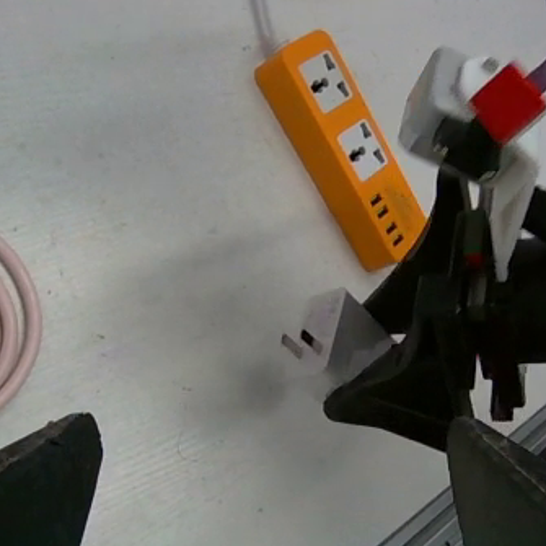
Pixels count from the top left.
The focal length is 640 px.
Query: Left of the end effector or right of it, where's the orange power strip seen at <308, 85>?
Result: Right, no doubt.
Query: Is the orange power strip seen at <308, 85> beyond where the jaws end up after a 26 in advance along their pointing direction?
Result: No.
